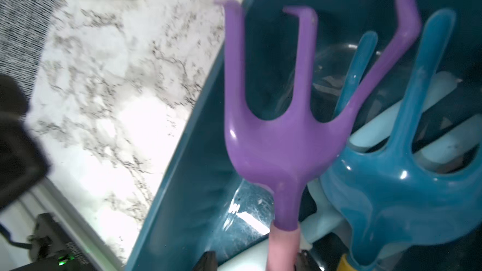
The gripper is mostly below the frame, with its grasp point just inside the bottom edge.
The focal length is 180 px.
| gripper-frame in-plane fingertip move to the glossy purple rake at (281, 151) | 11 millimetres to the right, 54 millimetres up |
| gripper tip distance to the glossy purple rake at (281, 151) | 56 millimetres |
